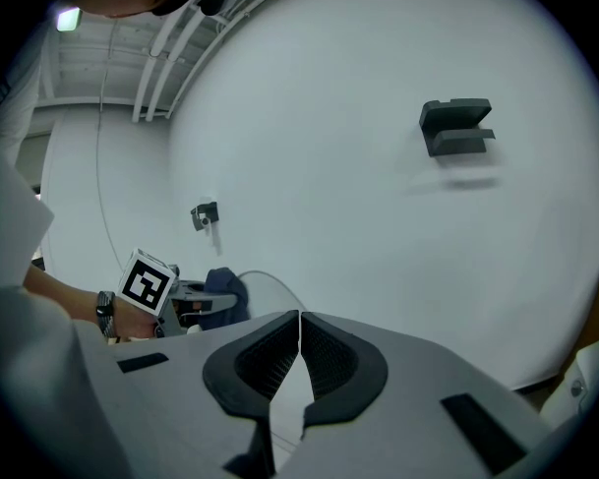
Of the spot at pixel column 356, row 201 and the spot at pixel column 209, row 196, which one is farther from the camera?
Answer:
spot at pixel column 209, row 196
Could you estimate how far the spot at pixel column 424, row 153 is from the camera (centimetres)?
Answer:
27.2
I need to know: is the spot at pixel column 207, row 254 nearer the camera than the spot at pixel column 436, row 190 is?
Answer:
No
what depth is the spot at pixel column 177, row 293 at
I need it in centimetres.
Answer:
18.6
Distance of the spot at pixel column 321, row 106 from camera < 89 cm?
Answer:
Yes
